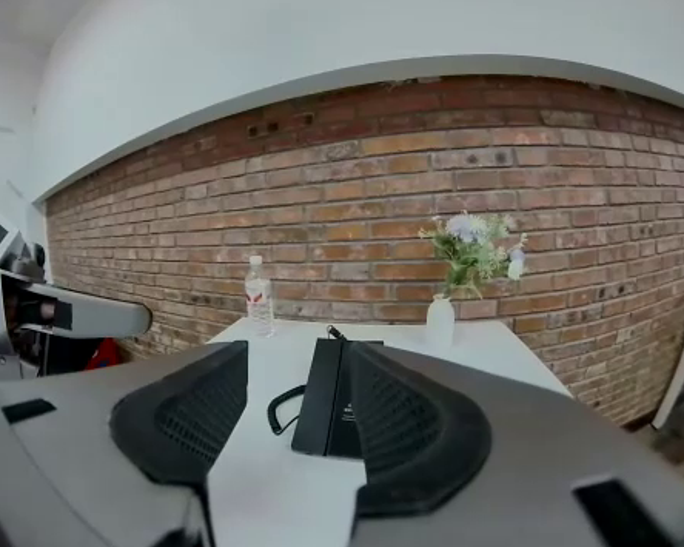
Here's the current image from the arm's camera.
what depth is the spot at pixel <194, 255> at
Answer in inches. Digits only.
30.3

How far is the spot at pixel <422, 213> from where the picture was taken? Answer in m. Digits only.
0.625

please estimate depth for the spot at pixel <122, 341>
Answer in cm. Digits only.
100.6

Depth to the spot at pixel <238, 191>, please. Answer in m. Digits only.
0.688

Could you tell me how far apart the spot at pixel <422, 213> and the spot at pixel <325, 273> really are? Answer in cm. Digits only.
32.5

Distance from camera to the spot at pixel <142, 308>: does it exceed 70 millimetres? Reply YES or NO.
YES

